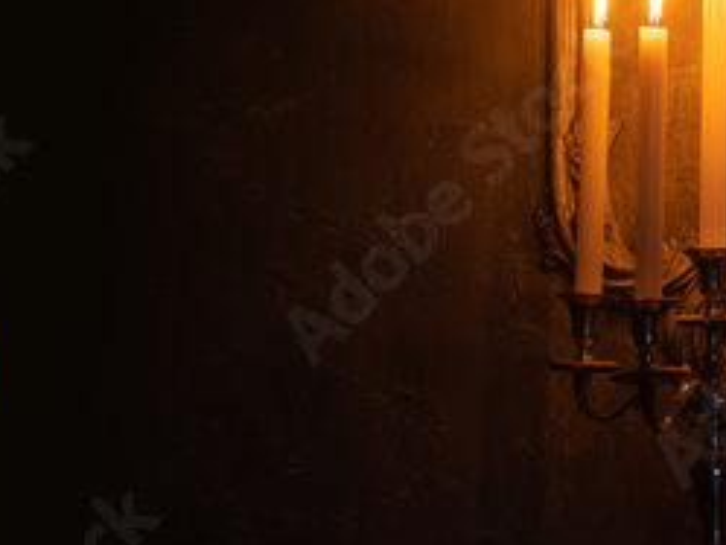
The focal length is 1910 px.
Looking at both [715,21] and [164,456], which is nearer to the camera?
[715,21]

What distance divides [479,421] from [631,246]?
27 cm

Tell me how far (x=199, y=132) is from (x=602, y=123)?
1.76 feet

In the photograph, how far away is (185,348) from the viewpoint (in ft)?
7.61

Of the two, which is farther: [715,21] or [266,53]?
[266,53]

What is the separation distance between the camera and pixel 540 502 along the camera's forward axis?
223 centimetres

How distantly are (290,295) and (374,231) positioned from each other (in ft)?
0.41

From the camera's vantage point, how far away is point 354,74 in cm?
230

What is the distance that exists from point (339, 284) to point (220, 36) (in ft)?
1.09

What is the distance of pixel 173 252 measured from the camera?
2327 millimetres

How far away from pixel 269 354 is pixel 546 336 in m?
0.33

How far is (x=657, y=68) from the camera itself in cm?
194

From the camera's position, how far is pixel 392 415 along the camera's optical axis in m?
2.27

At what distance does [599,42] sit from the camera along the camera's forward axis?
205 cm

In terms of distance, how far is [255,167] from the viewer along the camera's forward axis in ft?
7.60

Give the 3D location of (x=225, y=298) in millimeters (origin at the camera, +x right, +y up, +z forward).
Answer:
(-160, -32, 2315)

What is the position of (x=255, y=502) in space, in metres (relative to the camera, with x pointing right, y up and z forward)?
(-0.12, -0.27, 2.29)

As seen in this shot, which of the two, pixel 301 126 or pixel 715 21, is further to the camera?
pixel 301 126

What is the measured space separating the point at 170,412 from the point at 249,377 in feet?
0.33

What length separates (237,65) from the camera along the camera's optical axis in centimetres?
233

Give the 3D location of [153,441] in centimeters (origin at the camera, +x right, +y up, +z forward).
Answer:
(-24, -20, 232)
